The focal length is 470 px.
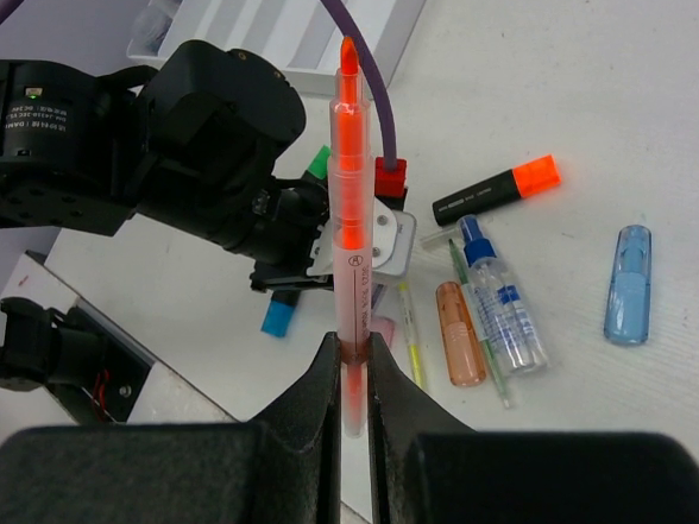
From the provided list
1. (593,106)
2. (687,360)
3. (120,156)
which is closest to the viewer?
(120,156)

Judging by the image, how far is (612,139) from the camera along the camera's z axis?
360 mm

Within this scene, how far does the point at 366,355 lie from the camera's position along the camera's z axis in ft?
0.444

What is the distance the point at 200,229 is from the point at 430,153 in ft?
0.792

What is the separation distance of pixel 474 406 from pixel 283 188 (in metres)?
0.218

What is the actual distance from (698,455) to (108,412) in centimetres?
56.3

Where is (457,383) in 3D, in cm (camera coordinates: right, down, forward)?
(8.3, 9.3, 35.6)

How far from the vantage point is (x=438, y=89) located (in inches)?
17.96

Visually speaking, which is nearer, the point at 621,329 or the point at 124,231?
the point at 621,329

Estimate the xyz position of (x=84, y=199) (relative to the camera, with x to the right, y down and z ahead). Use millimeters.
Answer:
(-135, -32, 241)

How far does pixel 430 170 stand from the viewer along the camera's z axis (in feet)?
1.425

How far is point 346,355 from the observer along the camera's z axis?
13.4 cm

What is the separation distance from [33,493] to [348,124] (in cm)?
7.6

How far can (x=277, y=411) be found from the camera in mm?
83

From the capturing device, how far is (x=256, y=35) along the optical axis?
1.946ft

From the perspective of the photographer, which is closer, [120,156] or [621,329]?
[120,156]

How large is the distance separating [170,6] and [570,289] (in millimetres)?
680

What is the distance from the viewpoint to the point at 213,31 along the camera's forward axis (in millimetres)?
639

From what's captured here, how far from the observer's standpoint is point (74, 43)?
2.339 ft

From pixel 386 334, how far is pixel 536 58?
278mm

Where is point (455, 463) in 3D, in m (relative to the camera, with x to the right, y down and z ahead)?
(0.007, 0.014, 0.031)

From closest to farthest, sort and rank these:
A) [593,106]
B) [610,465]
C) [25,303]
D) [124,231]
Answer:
[610,465] → [593,106] → [25,303] → [124,231]

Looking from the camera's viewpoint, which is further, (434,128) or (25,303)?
(25,303)
